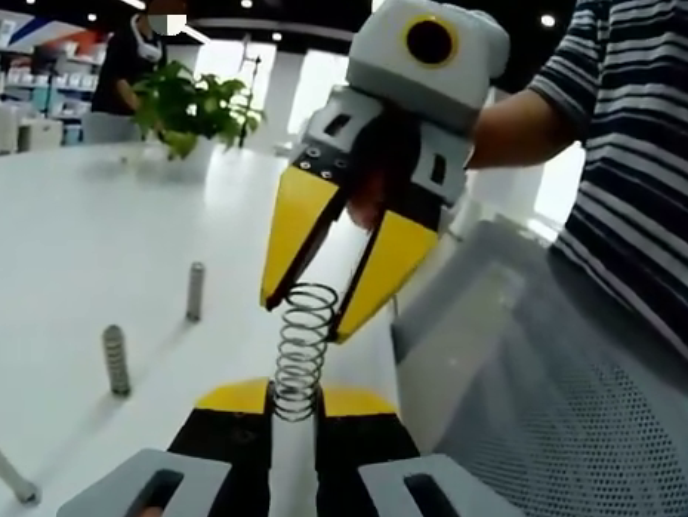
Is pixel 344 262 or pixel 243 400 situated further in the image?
pixel 344 262

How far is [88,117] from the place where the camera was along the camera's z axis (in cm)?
91.2

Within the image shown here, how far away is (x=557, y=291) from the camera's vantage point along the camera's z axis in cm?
22.3

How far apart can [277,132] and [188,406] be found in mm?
4941

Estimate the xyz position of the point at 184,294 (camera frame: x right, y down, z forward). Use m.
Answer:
(-0.170, 0.041, 0.303)

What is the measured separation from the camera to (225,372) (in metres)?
0.227

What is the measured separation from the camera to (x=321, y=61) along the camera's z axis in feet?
13.838

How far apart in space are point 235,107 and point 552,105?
759mm

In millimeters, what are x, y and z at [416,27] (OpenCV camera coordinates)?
(40, -110, 119)

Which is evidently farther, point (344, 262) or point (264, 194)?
point (264, 194)

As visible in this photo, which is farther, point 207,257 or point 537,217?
point 537,217

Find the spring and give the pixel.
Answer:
[302,347]

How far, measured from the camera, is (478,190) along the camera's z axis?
440.2 cm

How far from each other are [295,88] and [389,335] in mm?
4816

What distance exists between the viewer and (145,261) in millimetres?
332

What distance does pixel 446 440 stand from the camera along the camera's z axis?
0.217 metres

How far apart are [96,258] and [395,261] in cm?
37.2

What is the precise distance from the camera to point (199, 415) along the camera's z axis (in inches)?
2.88
